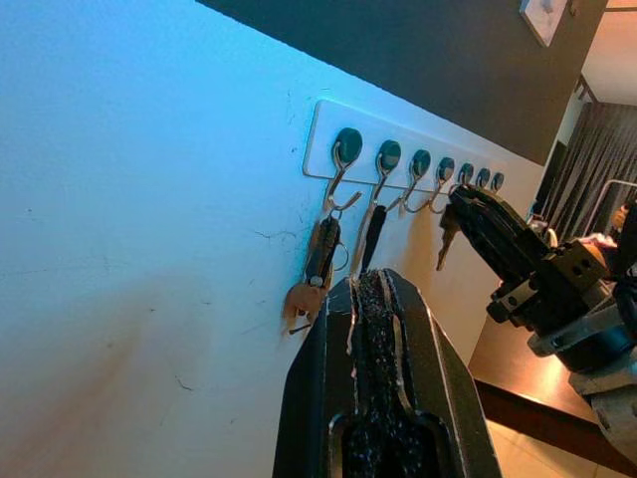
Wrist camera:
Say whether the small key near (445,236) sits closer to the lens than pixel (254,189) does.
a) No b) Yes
a
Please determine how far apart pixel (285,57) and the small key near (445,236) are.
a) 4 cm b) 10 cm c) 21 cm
c
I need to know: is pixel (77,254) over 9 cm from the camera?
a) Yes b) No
a
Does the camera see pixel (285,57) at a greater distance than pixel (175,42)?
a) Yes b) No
a
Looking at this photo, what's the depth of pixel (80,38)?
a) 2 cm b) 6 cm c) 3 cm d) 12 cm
d
